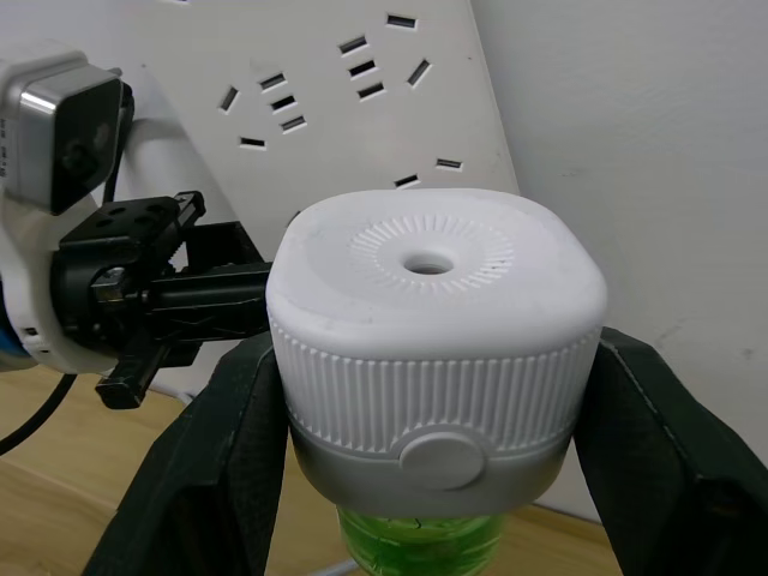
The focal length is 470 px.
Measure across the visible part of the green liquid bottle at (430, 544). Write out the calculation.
True span ≈ 3.2 cm
Opposite edges: (344, 541), (495, 548)
Span in pixels = sqrt((495 - 344)^2 + (548 - 541)^2) = 151 px
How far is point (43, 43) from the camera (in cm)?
12.9
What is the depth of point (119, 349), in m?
0.151
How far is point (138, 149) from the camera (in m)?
0.244
